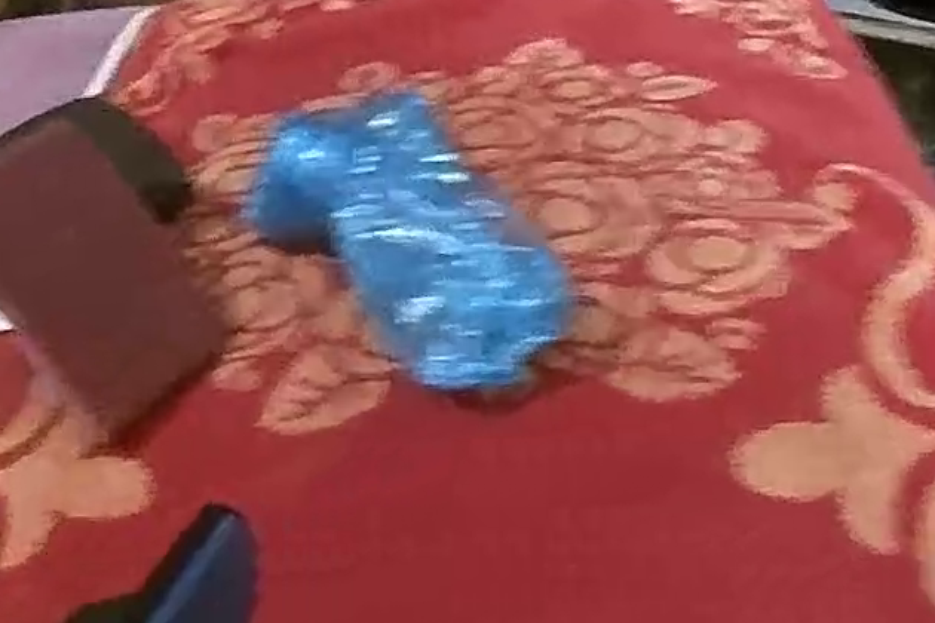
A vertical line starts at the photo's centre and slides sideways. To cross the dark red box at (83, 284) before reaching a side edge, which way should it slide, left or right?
Left
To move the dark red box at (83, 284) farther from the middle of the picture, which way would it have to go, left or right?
Left
